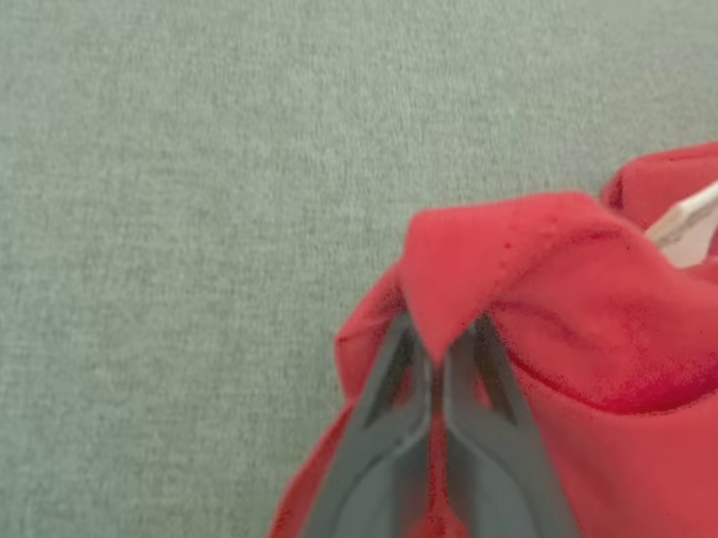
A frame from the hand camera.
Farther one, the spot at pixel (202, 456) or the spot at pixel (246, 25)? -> spot at pixel (246, 25)
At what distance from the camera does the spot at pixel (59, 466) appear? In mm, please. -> 135
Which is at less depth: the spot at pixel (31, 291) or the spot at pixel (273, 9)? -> spot at pixel (31, 291)
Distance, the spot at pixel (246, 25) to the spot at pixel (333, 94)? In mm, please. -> 37
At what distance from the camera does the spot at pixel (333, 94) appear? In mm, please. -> 195
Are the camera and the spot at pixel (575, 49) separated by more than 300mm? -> no
